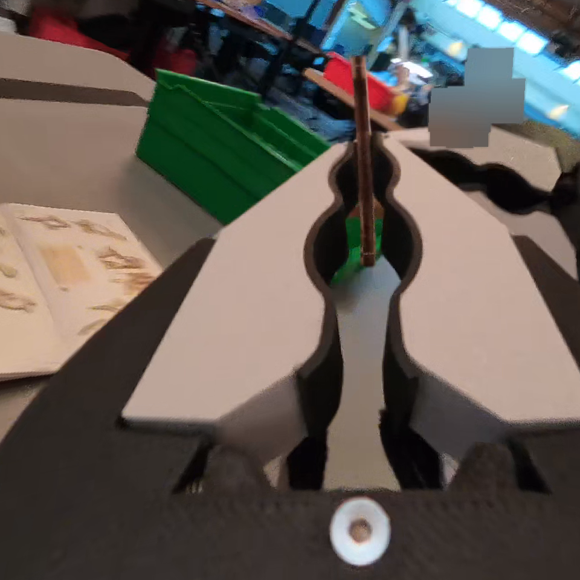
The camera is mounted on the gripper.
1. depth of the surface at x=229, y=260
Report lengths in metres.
about 0.092 metres
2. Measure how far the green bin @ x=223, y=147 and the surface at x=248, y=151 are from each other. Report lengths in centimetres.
about 3.1 centimetres
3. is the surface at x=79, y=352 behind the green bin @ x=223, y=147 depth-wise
no
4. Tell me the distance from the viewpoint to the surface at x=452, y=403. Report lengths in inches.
about 2.7 inches
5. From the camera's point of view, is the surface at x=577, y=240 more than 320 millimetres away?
no
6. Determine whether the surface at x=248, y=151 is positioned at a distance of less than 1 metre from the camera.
yes
